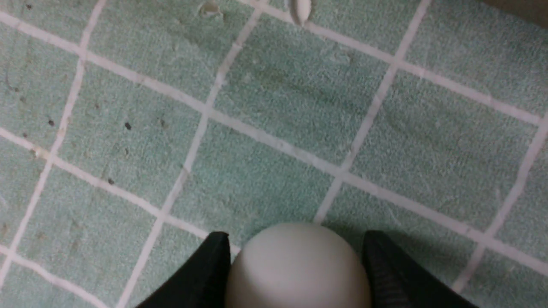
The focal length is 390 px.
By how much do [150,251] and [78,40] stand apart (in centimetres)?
8.3

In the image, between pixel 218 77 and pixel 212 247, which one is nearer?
pixel 212 247

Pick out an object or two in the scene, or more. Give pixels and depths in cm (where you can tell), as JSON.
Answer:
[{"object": "white table tennis ball", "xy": [297, 265], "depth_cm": 9.8}, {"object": "pale scrap", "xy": [301, 10]}]

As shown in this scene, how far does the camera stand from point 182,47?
5.49 inches

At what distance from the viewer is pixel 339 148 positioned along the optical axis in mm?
133

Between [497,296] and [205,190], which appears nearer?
[497,296]

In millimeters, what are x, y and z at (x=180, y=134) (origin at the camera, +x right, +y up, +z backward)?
(-34, 8, -139)

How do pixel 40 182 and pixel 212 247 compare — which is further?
pixel 40 182

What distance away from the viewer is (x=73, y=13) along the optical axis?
147 mm

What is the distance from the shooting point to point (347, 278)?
100 millimetres

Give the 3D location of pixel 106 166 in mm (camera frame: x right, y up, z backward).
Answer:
(-61, -3, -143)

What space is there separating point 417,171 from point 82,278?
127 millimetres

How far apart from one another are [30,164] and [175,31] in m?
0.07

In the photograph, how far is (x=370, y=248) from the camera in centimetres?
11.1

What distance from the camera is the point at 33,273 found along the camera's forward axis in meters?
0.15

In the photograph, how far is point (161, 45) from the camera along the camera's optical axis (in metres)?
0.14

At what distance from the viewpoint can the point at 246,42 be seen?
13.7cm
